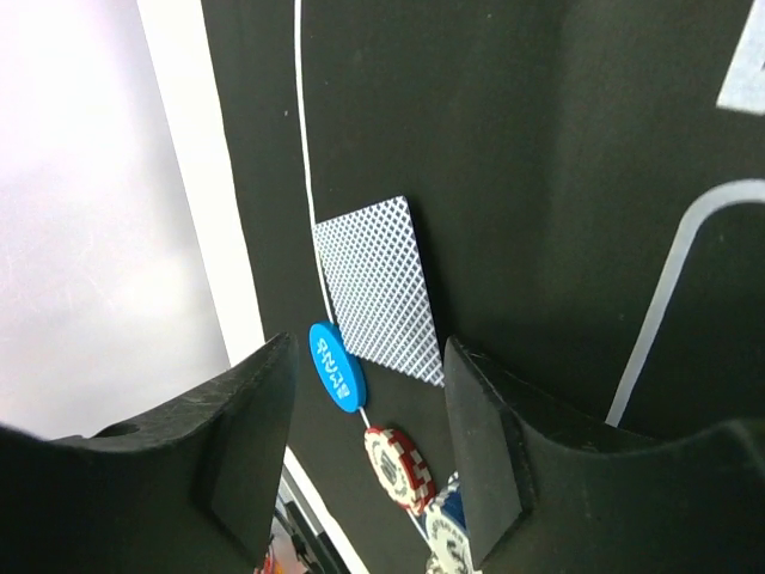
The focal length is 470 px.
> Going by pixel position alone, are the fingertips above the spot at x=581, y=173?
no
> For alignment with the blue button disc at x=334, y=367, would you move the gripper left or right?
left
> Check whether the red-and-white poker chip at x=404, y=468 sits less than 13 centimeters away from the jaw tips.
yes
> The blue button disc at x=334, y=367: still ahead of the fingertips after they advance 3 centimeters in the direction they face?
yes
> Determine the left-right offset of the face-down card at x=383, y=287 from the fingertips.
0.4 centimeters to the right
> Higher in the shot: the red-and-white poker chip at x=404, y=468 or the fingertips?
the fingertips
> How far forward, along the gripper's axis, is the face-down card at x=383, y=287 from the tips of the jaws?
approximately 3.4 centimeters
